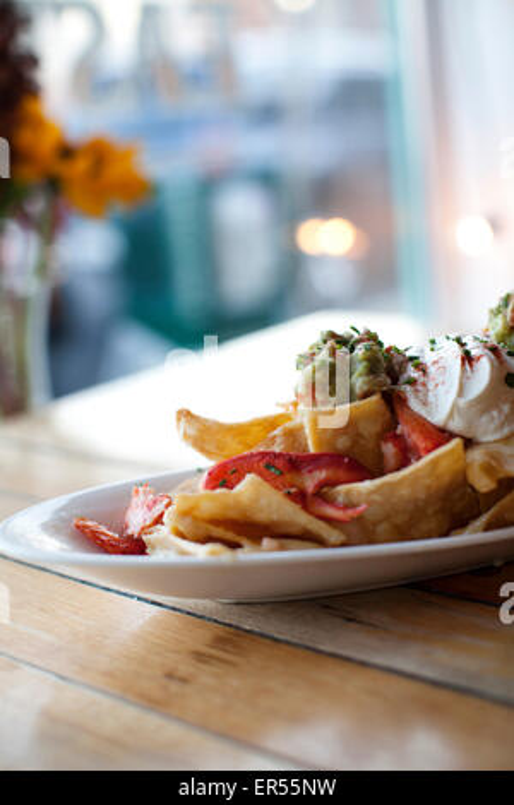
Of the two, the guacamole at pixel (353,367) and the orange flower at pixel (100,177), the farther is the orange flower.
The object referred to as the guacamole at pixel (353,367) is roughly 45mm long.
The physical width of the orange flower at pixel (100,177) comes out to 65mm.
